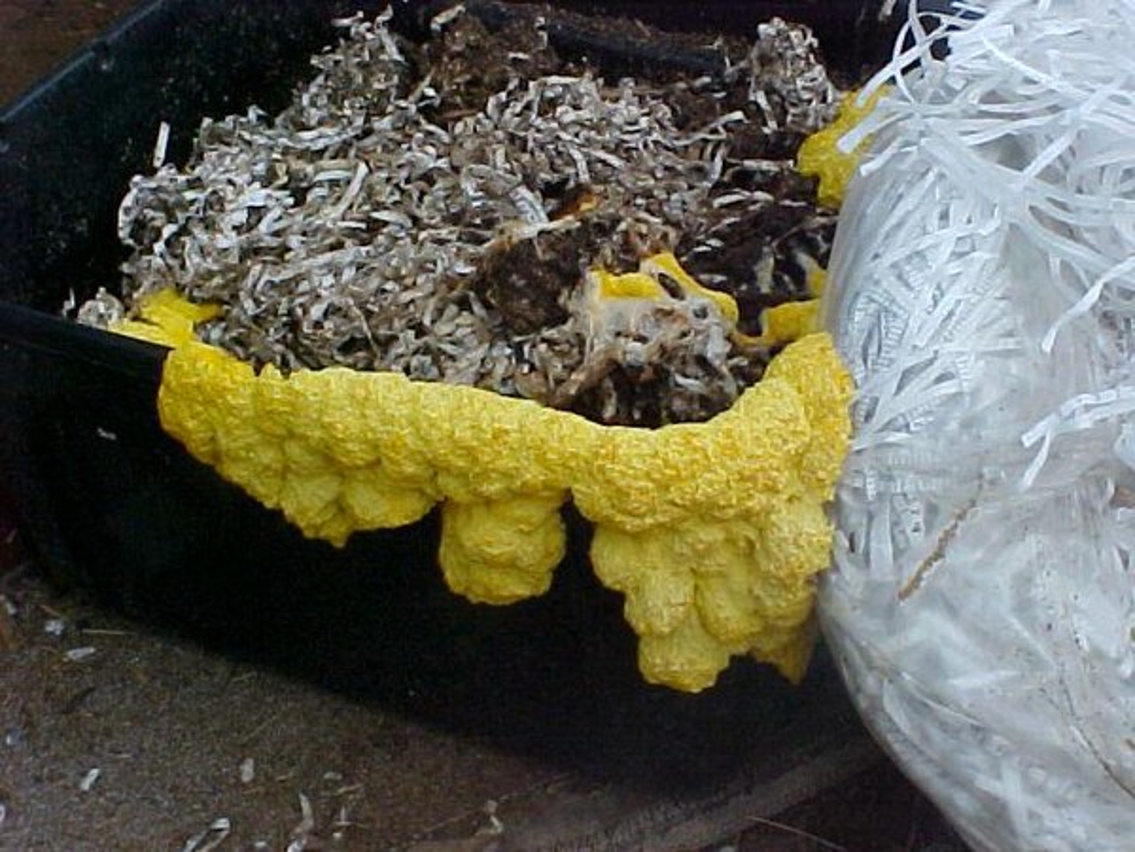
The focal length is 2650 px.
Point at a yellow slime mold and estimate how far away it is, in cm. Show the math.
Location: (515, 476)
Edge pixels: (163, 408), (827, 544)
Apparent span = √((827 - 163)² + (544 - 408)²) = 678 px
Real span ≈ 28.0 cm
Depth = focal length × real span / apparent span = 2650 × 28.0 / 678 = 109.4 cm
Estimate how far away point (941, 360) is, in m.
1.059
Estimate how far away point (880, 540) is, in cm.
106.3
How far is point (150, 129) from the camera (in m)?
1.398
